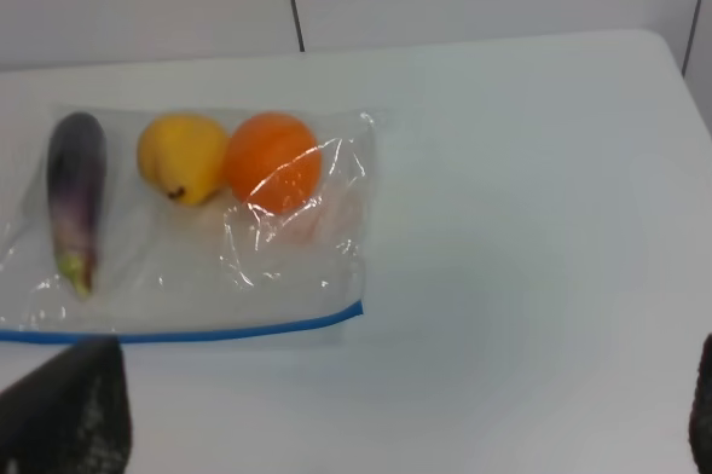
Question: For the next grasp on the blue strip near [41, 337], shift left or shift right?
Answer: Left.

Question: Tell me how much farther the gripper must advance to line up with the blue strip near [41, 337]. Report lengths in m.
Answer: ~0.325 metres.

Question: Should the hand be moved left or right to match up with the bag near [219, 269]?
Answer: Left.

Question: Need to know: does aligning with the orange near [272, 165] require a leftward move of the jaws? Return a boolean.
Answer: True

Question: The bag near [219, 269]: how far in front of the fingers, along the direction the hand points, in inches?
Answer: ~14.7 inches.

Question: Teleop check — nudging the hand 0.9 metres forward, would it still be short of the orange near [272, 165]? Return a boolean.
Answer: False

